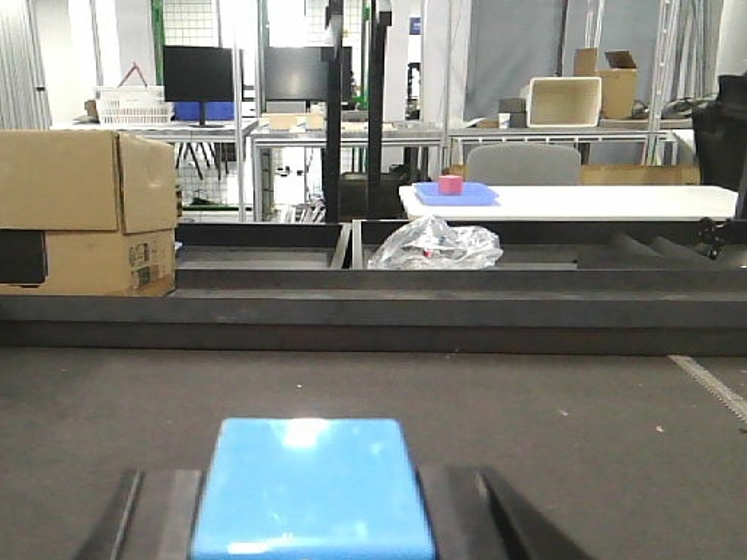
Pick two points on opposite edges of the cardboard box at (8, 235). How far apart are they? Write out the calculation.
Physical size: about 21.3 cm
Opposite edges: (8, 131), (8, 293)
Apparent size = 293 - 131 = 162 px
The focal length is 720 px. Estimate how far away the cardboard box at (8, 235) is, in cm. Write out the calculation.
Depth = focal length * physical size / apparent size = 720 * 21.3 / 162 = 94.7 cm
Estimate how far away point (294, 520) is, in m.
0.088
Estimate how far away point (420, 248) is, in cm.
162.6
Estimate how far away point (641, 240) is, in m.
1.781
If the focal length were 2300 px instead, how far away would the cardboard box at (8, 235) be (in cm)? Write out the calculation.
Depth = focal length * physical size / apparent size = 2300 * 21.3 / 162 = 302.4 cm
